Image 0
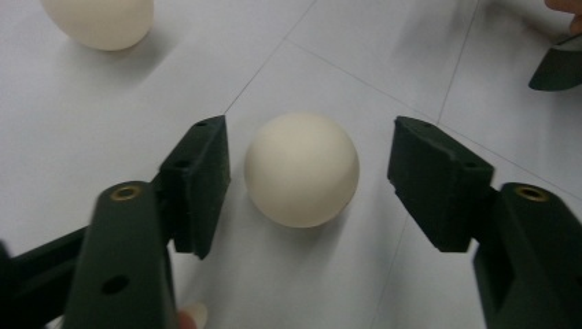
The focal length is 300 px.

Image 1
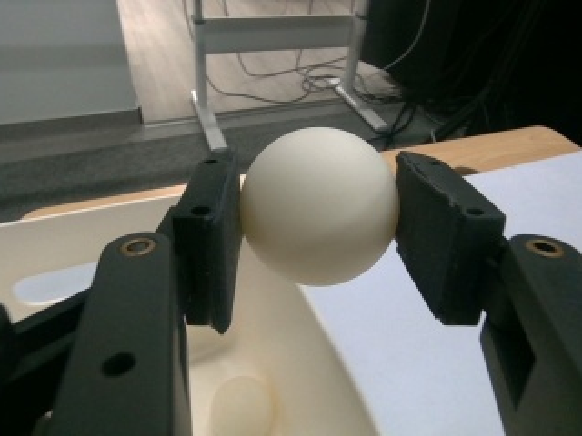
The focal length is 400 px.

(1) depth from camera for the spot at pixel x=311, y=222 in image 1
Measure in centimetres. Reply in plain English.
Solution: About 9.8 cm.
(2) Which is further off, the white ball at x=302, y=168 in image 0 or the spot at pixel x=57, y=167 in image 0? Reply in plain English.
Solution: the spot at pixel x=57, y=167 in image 0
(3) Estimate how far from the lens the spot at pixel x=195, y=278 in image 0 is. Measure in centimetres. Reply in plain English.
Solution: Its depth is about 10.3 cm.
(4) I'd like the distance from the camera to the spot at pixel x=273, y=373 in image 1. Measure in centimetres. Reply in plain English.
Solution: Looks like 24.5 cm.
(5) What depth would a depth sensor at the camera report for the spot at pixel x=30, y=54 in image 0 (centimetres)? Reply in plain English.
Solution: About 12.8 cm.
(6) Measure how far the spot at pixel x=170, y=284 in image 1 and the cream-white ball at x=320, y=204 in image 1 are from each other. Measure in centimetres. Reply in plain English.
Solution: Best guess: 4.4 cm.
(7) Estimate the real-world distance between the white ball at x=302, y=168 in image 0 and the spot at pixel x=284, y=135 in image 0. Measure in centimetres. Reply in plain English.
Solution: My estimate is 1.2 cm.
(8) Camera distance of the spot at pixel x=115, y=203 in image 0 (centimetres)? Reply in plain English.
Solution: Somewhere near 6.5 cm.
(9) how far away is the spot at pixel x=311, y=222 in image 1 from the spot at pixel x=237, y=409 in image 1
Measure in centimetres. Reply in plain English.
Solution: I get 21.4 cm.
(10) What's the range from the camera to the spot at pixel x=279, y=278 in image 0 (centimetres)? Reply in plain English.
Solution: That's 10.8 cm.
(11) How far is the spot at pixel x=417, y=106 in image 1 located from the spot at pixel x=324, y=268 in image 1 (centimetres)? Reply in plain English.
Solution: Best guess: 222.3 cm.
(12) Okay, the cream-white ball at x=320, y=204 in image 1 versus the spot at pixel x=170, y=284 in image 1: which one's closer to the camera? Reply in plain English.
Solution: That would be the spot at pixel x=170, y=284 in image 1.
